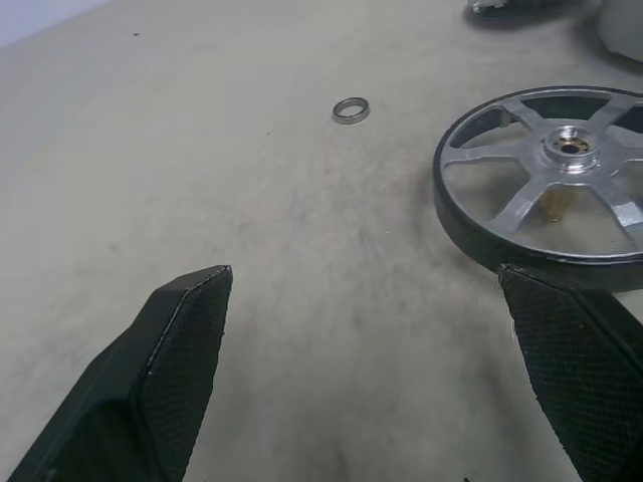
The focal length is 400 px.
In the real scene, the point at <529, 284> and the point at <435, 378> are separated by 0.046 m, point to point.
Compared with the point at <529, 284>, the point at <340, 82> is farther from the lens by 0.154 m.
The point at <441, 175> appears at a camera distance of 0.130 m.
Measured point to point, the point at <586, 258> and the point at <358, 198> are 0.094 m apart.
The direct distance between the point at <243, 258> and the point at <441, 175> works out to 0.088 m.
